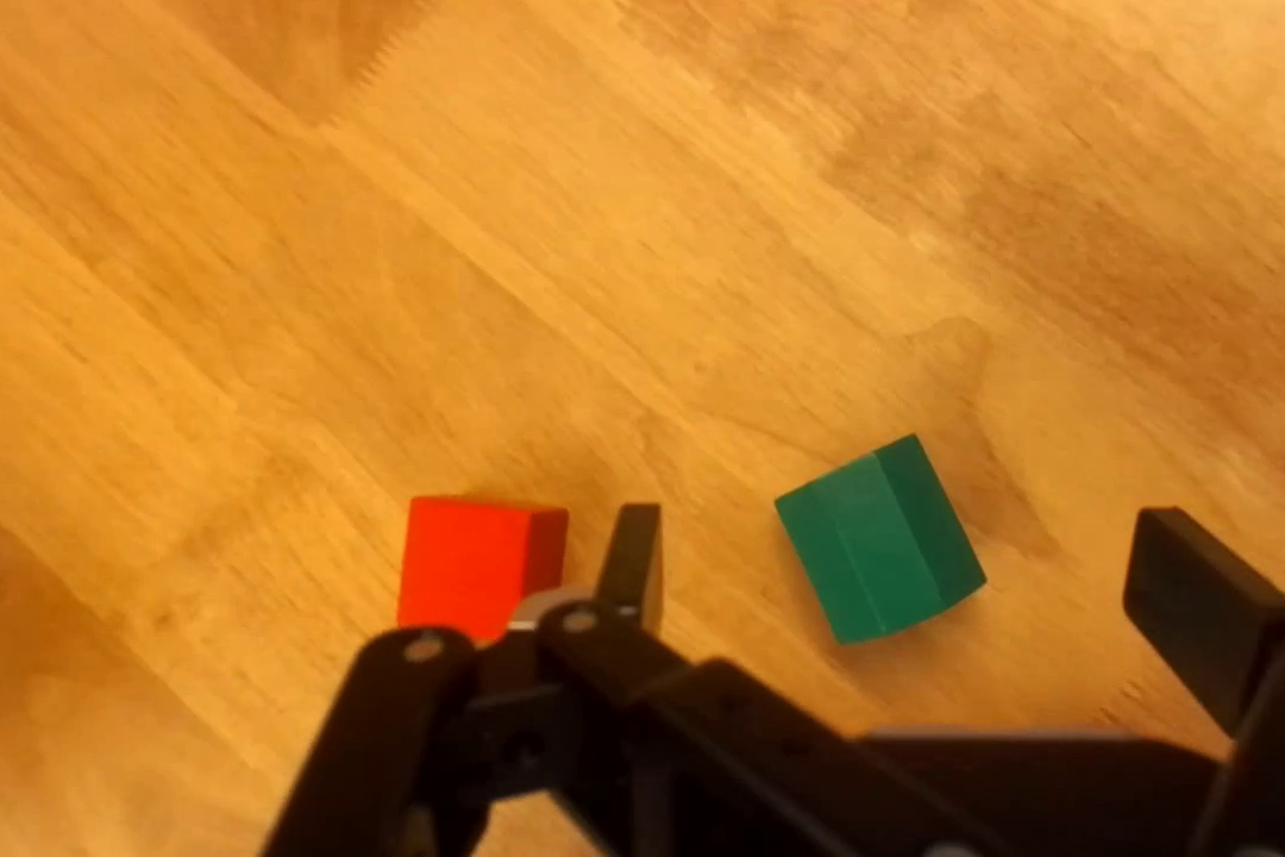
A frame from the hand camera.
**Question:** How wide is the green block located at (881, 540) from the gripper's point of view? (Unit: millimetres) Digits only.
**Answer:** 37

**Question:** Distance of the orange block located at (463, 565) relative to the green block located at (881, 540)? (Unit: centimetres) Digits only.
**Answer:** 10.3

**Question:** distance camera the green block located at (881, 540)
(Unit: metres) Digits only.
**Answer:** 0.193

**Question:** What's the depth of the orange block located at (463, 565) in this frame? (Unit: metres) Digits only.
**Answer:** 0.217

